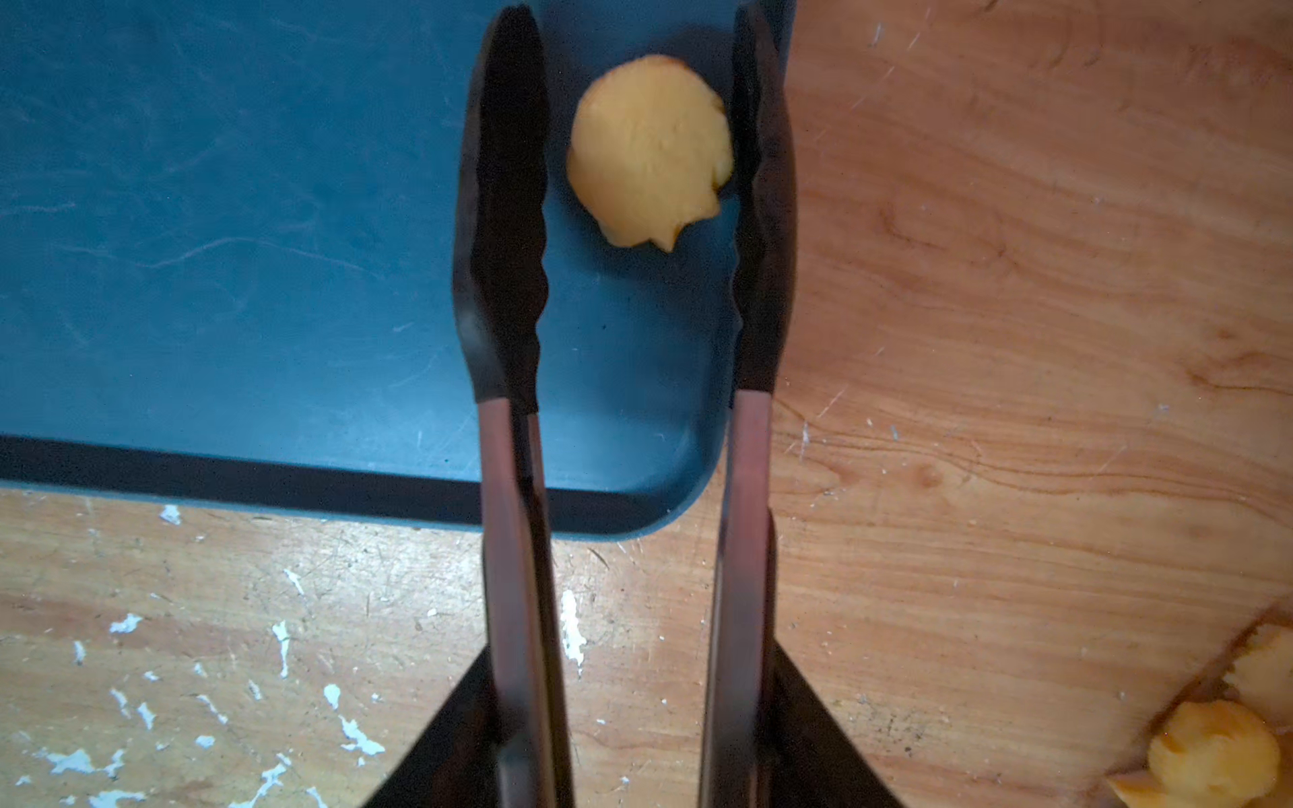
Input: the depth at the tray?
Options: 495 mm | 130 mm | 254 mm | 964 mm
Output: 130 mm
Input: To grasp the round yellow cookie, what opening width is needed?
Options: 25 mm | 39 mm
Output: 39 mm
